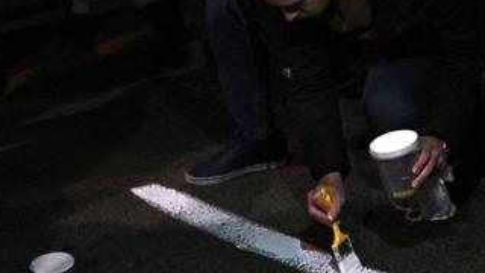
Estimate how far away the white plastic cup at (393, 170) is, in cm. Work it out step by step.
Endpoints: (407, 129), (402, 211)
Real span ≈ 24.6 cm
Apparent span = √((407 − 402)² + (211 − 129)²) = 82 px
Focal length ≈ 960 px
Distance = focal length × real span / apparent span = 960 × 24.6 / 82 = 288.0 cm
